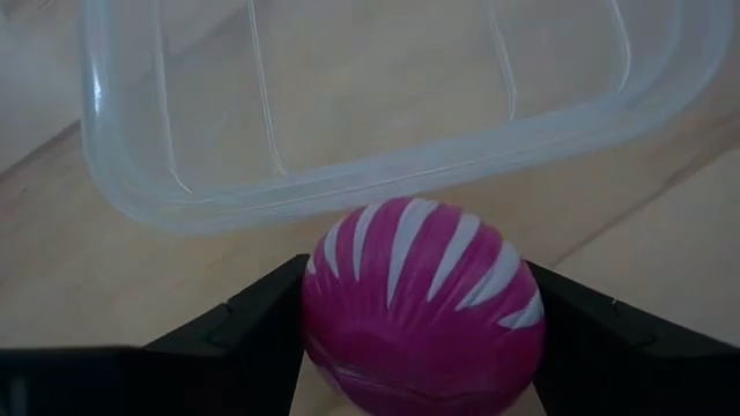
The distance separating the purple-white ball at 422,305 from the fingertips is 0.039 m.
